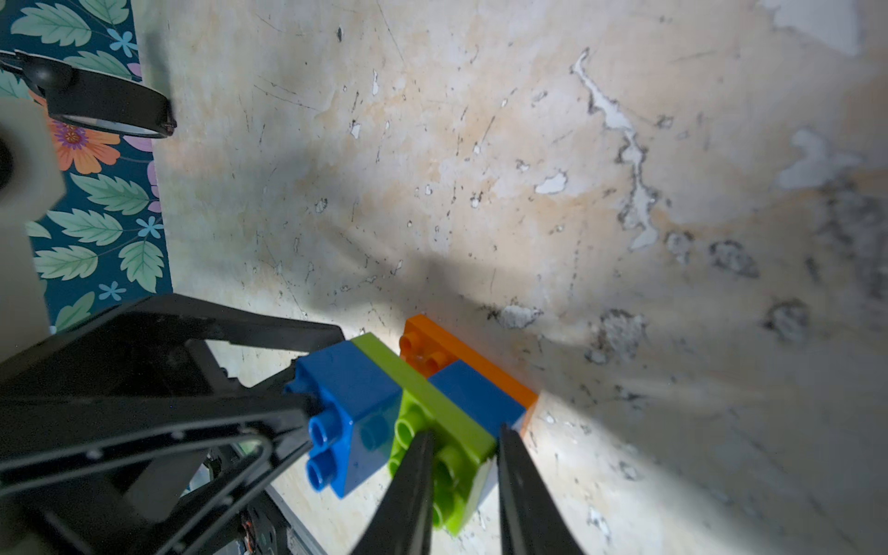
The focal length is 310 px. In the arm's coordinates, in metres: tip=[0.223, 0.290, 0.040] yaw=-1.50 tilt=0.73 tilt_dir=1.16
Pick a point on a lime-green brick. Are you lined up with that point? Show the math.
Lime-green brick: at (466, 446)
Where the gripper would land if lowered vertically: (458, 448)
Offset right in the image ≈ 0.008 m
Offset up in the image ≈ 0.007 m
Image right, in the arm's axes = (cos(yaw), sin(yaw)) = (cos(-1.50), sin(-1.50)) = (0.071, -0.997)
Image up, in the arm's axes = (-sin(yaw), cos(yaw)) = (0.997, 0.071)
Move = offset right × image right + offset up × image up = 0.008 × (0.071, -0.997) + 0.007 × (0.997, 0.071) = (0.008, -0.007) m
Target = tip + move = (0.223, 0.290) + (0.008, -0.007) = (0.231, 0.283) m
Distance to move = √(0.008² + (-0.007)²) = 0.011 m
Lined up (within 0.02 m)? 0.011 < 0.02, so yes
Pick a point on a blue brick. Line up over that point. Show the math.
Blue brick: at (337, 374)
Where the gripper would land if lowered vertically: (458, 448)
Offset right in the image ≈ -0.035 m
Offset up in the image ≈ 0.019 m
Image right, in the arm's axes = (cos(yaw), sin(yaw)) = (cos(-1.50), sin(-1.50)) = (0.071, -0.997)
Image up, in the arm's axes = (-sin(yaw), cos(yaw)) = (0.997, 0.071)
Move = offset right × image right + offset up × image up = -0.035 × (0.071, -0.997) + 0.019 × (0.997, 0.071) = (0.016, 0.036) m
Target = tip + move = (0.223, 0.290) + (0.016, 0.036) = (0.239, 0.326) m
Distance to move = √(0.016² + 0.036²) = 0.039 m
Lined up before the move (within 0.02 m)? 0.039 ≥ 0.02, so no
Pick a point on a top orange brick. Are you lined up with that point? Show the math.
Top orange brick: at (433, 349)
Where the gripper would land if lowered vertically: (458, 448)
Offset right in the image ≈ -0.029 m
Offset up in the image ≈ 0.016 m
Image right, in the arm's axes = (cos(yaw), sin(yaw)) = (cos(-1.50), sin(-1.50)) = (0.071, -0.997)
Image up, in the arm's axes = (-sin(yaw), cos(yaw)) = (0.997, 0.071)
Move = offset right × image right + offset up × image up = -0.029 × (0.071, -0.997) + 0.016 × (0.997, 0.071) = (0.014, 0.030) m
Target = tip + move = (0.223, 0.290) + (0.014, 0.030) = (0.237, 0.320) m
Distance to move = √(0.014² + 0.030²) = 0.033 m
Lined up (within 0.02 m)? 0.033 ≥ 0.02, so no
